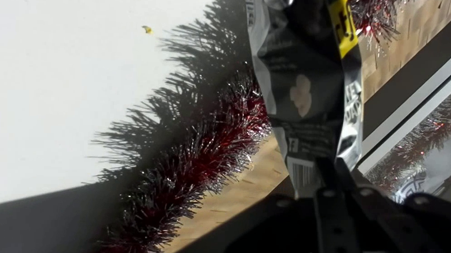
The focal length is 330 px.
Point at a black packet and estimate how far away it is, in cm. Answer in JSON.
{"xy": [303, 82], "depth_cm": 14.7}
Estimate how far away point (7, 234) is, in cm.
32.6
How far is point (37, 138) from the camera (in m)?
0.28
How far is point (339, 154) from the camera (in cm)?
15.3
